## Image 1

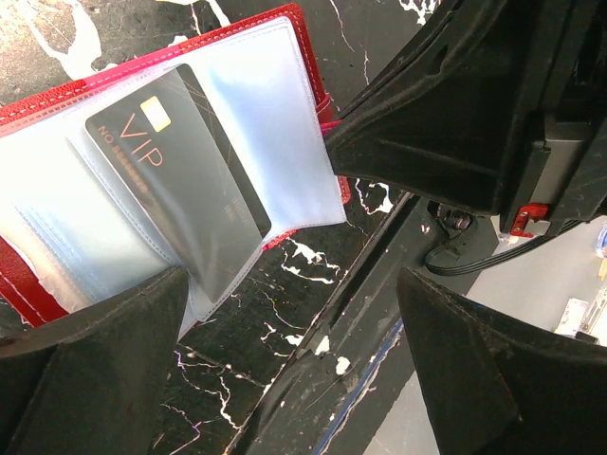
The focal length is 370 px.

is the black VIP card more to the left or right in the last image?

Left

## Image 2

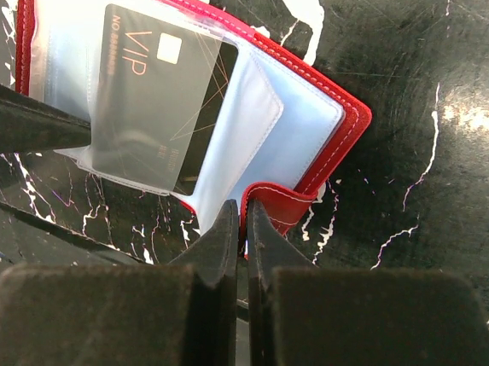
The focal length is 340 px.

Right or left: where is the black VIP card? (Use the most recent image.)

Left

